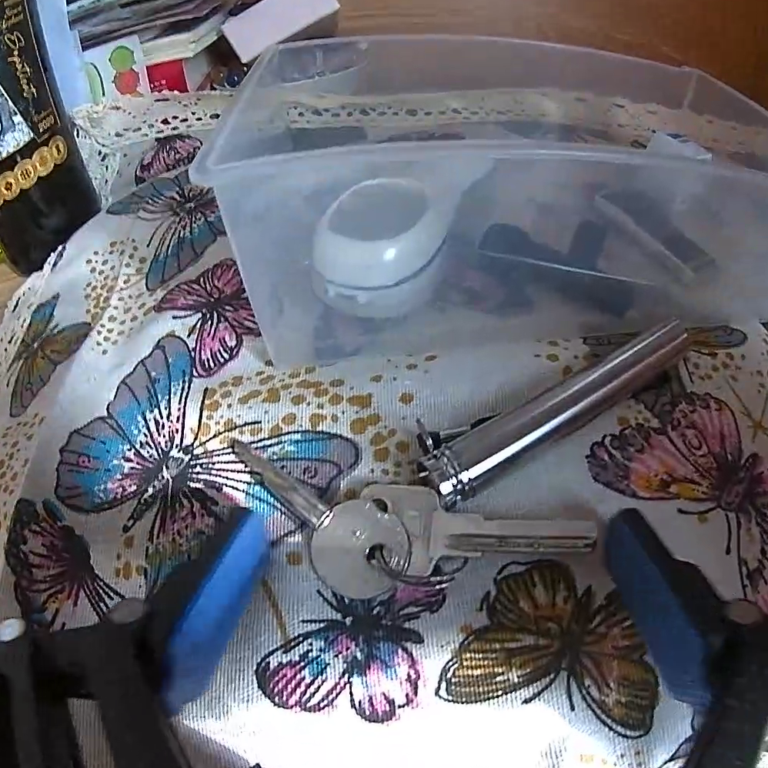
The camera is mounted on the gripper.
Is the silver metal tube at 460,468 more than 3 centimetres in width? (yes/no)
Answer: no
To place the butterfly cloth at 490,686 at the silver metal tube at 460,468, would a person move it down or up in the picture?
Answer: up
